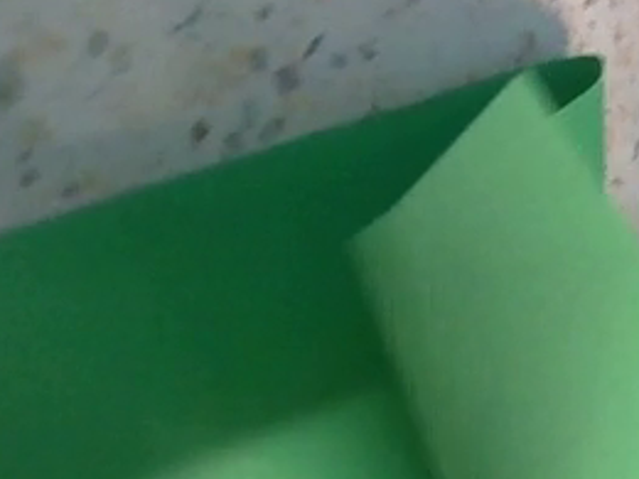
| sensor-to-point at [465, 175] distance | 11.0 centimeters |
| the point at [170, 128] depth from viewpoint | 9.3 centimeters |
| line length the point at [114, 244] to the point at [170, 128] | 1.2 centimeters |
